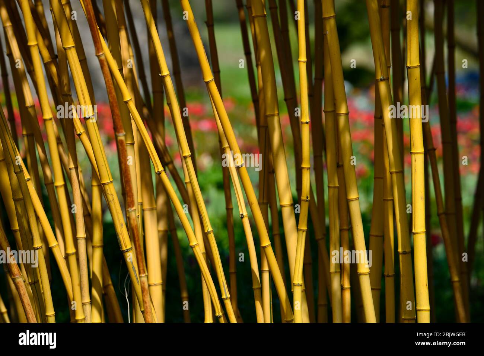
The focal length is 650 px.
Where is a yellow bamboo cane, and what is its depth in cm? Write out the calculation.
Pixel: (75, 187)
Edge pixels: (56, 36), (89, 320)
Size in the image = √((89 − 56)² + (320 − 36)²) = 286 px
Real size ≈ 58.0 cm
Distance = focal length × real size / size in the image = 650 × 58.0 / 286 = 131.8 cm
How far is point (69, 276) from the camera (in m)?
1.349
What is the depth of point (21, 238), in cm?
135.7
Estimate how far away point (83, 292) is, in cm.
133.6
